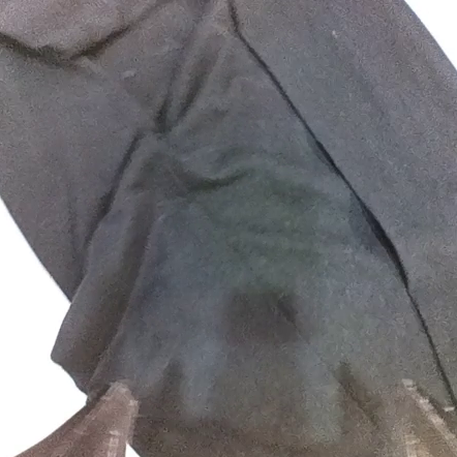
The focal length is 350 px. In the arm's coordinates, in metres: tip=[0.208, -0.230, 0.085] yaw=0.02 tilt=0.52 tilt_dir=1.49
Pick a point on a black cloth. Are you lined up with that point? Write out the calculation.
Black cloth: at (268, 193)
Where the gripper would land: (252, 340)
Gap right in the image ≈ 0.009 m
Gap up in the image ≈ 0.077 m
Image right, in the arm's axes = (cos(yaw), sin(yaw)) = (cos(0.02), sin(0.02)) = (1.000, 0.020)
Image up, in the arm's axes = (-sin(yaw), cos(yaw)) = (-0.020, 1.000)
Move = gap right × image right + gap up × image up = 0.009 × (1.000, 0.020) + 0.077 × (-0.020, 1.000) = (0.007, 0.077) m
New position = tip + move = (0.208, -0.230) + (0.007, 0.077) = (0.215, -0.153) m
Length of the move = √(0.007² + 0.077²) = 0.077 m
Lined up (within 0.02 m)? 0.077 ≥ 0.02, so no
